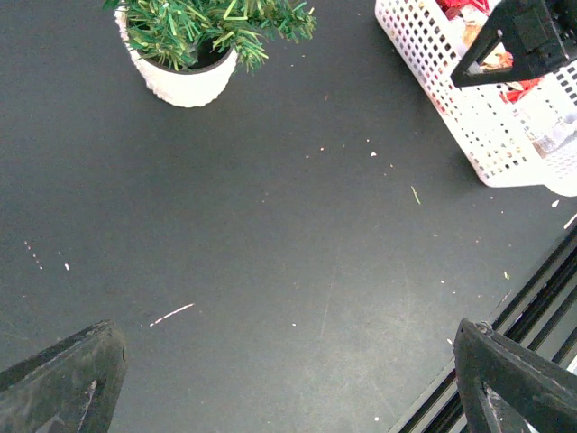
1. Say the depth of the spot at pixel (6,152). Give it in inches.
Somewhere near 12.9 in.
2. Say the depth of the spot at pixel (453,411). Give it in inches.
Somewhere near 14.3 in.
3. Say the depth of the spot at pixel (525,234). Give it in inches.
Somewhere near 16.9 in.
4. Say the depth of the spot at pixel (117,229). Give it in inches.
Somewhere near 13.1 in.
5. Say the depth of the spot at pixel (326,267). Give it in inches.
Somewhere near 14.4 in.
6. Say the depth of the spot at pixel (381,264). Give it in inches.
Somewhere near 15.0 in.
